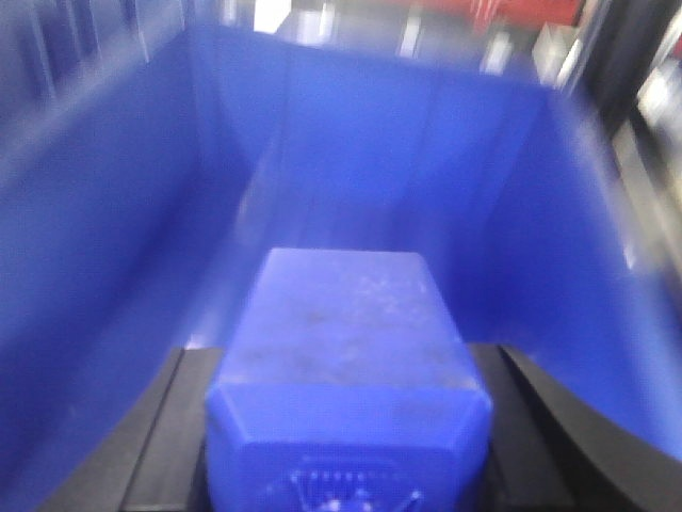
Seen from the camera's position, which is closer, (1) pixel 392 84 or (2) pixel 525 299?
(2) pixel 525 299

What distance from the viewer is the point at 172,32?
1.399ft

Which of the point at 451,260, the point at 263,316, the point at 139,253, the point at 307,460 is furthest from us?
the point at 451,260

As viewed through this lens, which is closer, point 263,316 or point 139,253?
point 263,316

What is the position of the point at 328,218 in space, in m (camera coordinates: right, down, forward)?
(-0.012, -0.019, 0.505)

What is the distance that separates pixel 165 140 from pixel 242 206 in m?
0.093

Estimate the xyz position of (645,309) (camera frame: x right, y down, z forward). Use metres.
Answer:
(0.143, 0.034, 0.252)

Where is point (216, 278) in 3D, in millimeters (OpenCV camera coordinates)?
(-103, 34, 438)

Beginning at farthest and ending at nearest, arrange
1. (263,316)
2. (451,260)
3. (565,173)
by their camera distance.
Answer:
1. (451,260)
2. (565,173)
3. (263,316)

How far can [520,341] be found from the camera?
39.0cm

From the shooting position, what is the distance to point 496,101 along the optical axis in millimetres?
456

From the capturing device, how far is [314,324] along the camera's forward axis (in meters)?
0.088

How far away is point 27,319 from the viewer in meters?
0.304

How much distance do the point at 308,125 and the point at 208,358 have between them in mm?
419

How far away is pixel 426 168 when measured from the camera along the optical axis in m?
0.507

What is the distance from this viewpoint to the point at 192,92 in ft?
1.591

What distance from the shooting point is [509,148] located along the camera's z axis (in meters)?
0.481

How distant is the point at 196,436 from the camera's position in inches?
3.15

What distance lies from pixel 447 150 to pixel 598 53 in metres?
0.397

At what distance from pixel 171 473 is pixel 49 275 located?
290 millimetres

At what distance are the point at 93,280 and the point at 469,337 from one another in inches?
11.29

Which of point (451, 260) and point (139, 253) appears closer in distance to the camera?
point (139, 253)

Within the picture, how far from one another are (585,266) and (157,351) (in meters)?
0.294
